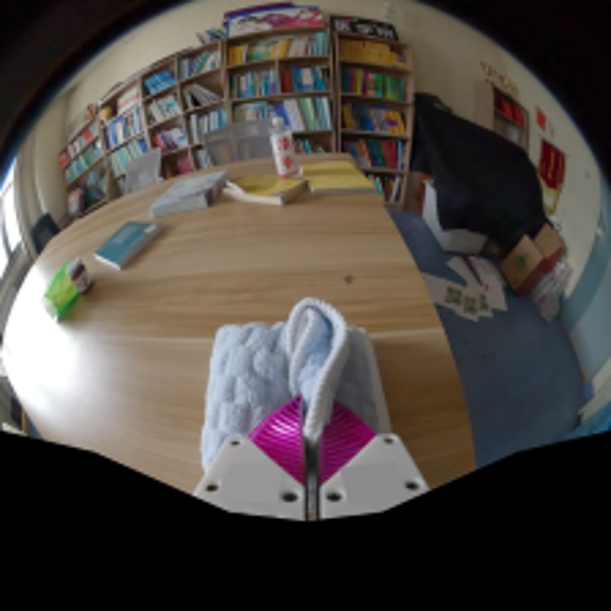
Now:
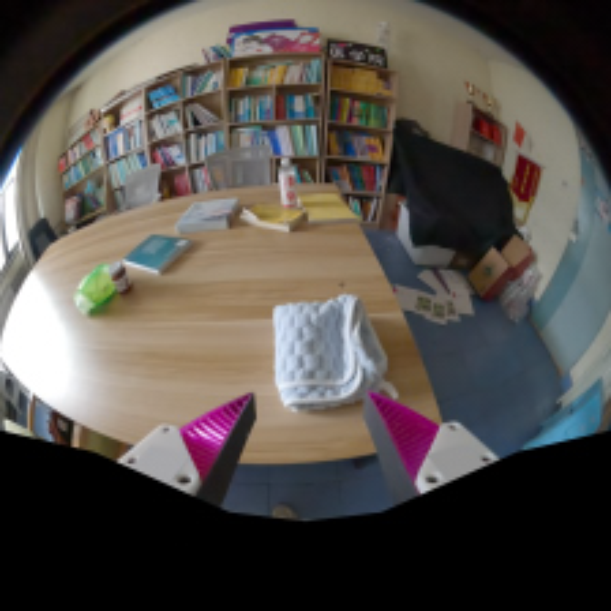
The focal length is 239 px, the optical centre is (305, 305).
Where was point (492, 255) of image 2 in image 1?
[525, 243]
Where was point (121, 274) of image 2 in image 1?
[79, 272]
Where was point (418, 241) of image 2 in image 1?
[447, 224]
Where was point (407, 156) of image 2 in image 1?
[431, 130]
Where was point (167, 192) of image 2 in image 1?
[170, 175]
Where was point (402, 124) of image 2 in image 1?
[422, 97]
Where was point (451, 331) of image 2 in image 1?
[483, 329]
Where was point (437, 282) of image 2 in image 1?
[468, 271]
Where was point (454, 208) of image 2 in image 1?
[484, 189]
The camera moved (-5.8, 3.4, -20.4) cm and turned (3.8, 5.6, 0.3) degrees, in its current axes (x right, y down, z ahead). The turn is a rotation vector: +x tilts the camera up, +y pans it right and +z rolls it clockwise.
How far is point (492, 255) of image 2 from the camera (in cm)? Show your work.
In image 1: (525, 243)
Lens distortion: too large to triangulate
Depth by eye ~ 139.0 cm
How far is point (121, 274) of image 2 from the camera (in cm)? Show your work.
In image 1: (79, 272)
Lens distortion: too large to triangulate
Depth by eye ~ 50.8 cm
